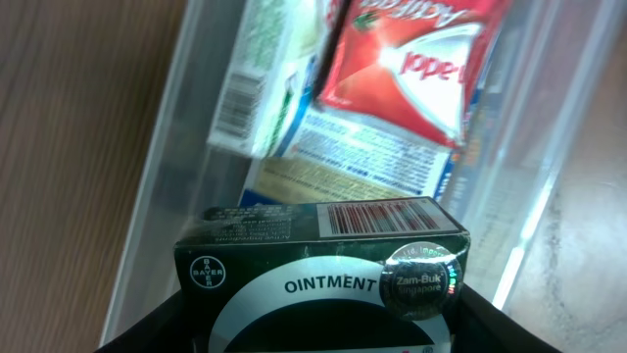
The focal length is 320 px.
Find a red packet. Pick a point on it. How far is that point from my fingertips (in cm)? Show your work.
Where the fingertips would meet: at (312, 289), depth ≈ 9.5 cm
Red packet: at (414, 43), depth ≈ 12.2 cm
Ahead = object depth − fingertip depth = 12.2 − 9.5 = 2.7 cm
Right of the fingertips ≈ 3.9 cm
Down from the fingertips ≈ -8.5 cm
Distance = √(ahead² + right² + down²) = √(2.7² + 3.9² + (-8.5)²) = 9.7 cm
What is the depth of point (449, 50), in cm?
12.1
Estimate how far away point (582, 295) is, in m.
0.183
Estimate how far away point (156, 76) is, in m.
0.226
